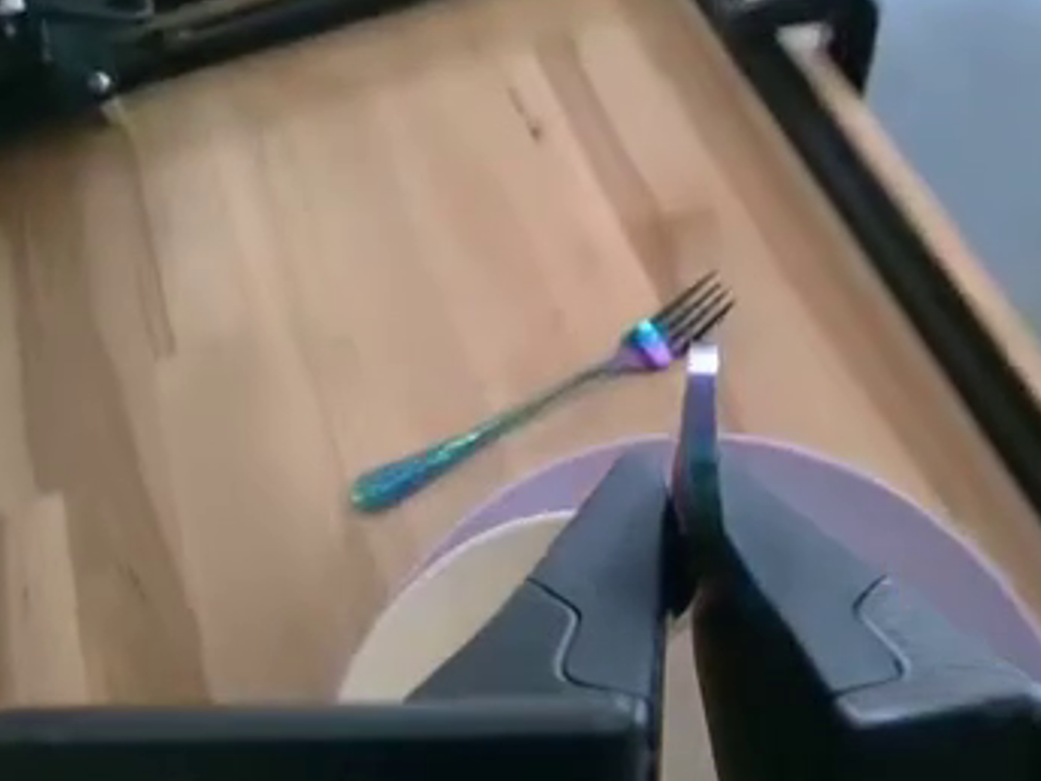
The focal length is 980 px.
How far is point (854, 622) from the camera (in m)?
0.068
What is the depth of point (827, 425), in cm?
41.1
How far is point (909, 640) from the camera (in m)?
0.065
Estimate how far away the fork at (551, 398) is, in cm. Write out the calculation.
True span ≈ 18.5 cm
Edges: (361, 510), (727, 297)
Span in pixels = √((727 − 361)² + (510 − 297)²) = 423 px
Distance from the camera = focal length × true span / span in pixels = 980 × 18.5 / 423 = 42.9 cm
